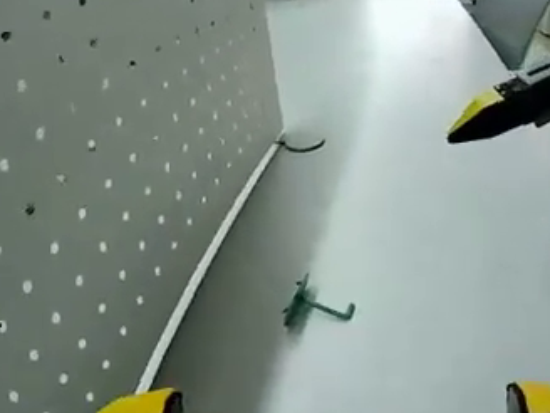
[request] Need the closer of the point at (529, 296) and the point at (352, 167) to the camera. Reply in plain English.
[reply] The point at (529, 296) sits closer.
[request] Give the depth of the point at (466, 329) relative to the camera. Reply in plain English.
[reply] Roughly 8.3 in.
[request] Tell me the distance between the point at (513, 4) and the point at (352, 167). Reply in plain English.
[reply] It's about 36.7 in.
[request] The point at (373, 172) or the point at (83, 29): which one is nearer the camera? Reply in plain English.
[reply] That would be the point at (83, 29).
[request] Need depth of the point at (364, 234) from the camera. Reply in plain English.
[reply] Roughly 11.9 in.
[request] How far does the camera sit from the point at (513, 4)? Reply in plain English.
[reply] It's roughly 30.2 in from the lens.
